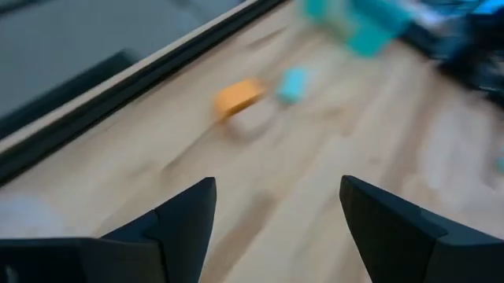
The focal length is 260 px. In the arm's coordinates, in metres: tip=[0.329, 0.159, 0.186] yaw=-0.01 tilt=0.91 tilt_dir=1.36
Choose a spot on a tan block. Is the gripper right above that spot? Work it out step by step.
Tan block: at (252, 123)
Going straight down, the gripper lands at: (219, 252)
Offset right in the picture ~ 0.028 m
Offset up in the picture ~ 0.148 m
Picture right, in the arm's axes = (cos(yaw), sin(yaw)) = (cos(-0.01), sin(-0.01)) = (1.000, -0.010)
Picture up, in the arm's axes = (-sin(yaw), cos(yaw)) = (0.010, 1.000)
Move = offset right * picture right + offset up * picture up = 0.028 * (1.000, -0.010) + 0.148 * (0.010, 1.000) = (0.029, 0.148) m
Goal = tip + move = (0.329, 0.159) + (0.029, 0.148) = (0.358, 0.307) m
Distance to move = sqrt(0.029**2 + 0.148**2) = 0.151 m
Lined up (within 0.02 m)? 0.151 >= 0.02, so no
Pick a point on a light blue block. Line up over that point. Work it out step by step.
Light blue block: at (293, 82)
Going straight down, the gripper lands at: (219, 252)
Offset right in the picture ~ 0.094 m
Offset up in the picture ~ 0.241 m
Picture right, in the arm's axes = (cos(yaw), sin(yaw)) = (cos(-0.01), sin(-0.01)) = (1.000, -0.010)
Picture up, in the arm's axes = (-sin(yaw), cos(yaw)) = (0.010, 1.000)
Move = offset right * picture right + offset up * picture up = 0.094 * (1.000, -0.010) + 0.241 * (0.010, 1.000) = (0.096, 0.240) m
Goal = tip + move = (0.329, 0.159) + (0.096, 0.240) = (0.425, 0.399) m
Distance to move = sqrt(0.096**2 + 0.240**2) = 0.258 m
Lined up already (within 0.02 m)? 0.258 >= 0.02, so no
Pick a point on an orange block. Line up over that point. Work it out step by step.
Orange block: at (239, 96)
Going straight down, the gripper lands at: (219, 252)
Offset right in the picture ~ 0.008 m
Offset up in the picture ~ 0.185 m
Picture right, in the arm's axes = (cos(yaw), sin(yaw)) = (cos(-0.01), sin(-0.01)) = (1.000, -0.010)
Picture up, in the arm's axes = (-sin(yaw), cos(yaw)) = (0.010, 1.000)
Move = offset right * picture right + offset up * picture up = 0.008 * (1.000, -0.010) + 0.185 * (0.010, 1.000) = (0.010, 0.185) m
Goal = tip + move = (0.329, 0.159) + (0.010, 0.185) = (0.339, 0.344) m
Distance to move = sqrt(0.010**2 + 0.185**2) = 0.185 m
Lined up already (within 0.02 m)? 0.185 >= 0.02, so no
